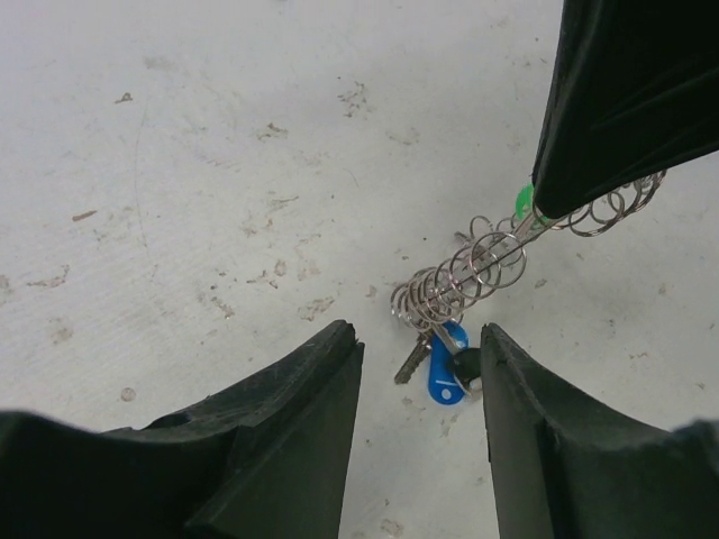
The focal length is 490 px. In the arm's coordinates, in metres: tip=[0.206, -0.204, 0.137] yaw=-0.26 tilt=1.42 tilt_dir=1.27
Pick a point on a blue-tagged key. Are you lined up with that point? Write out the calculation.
Blue-tagged key: pixel (447, 393)
Spot straight below the gripper: (362, 425)
Error right in the image ≈ 0.046 m
Error up in the image ≈ 0.021 m
Image right, in the arm's axes = (cos(yaw), sin(yaw)) = (cos(-0.26), sin(-0.26)) = (0.966, -0.257)
Image up, in the arm's axes = (-sin(yaw), cos(yaw)) = (0.257, 0.966)
Move = error right · image right + error up · image up = 0.046 · (0.966, -0.257) + 0.021 · (0.257, 0.966) = (0.050, 0.008) m
Goal = tip + move = (0.206, -0.204) + (0.050, 0.008) = (0.256, -0.196) m
Length of the move = √(0.050² + 0.008²) = 0.051 m
Lined up (within 0.02 m)? 0.051 ≥ 0.02, so no
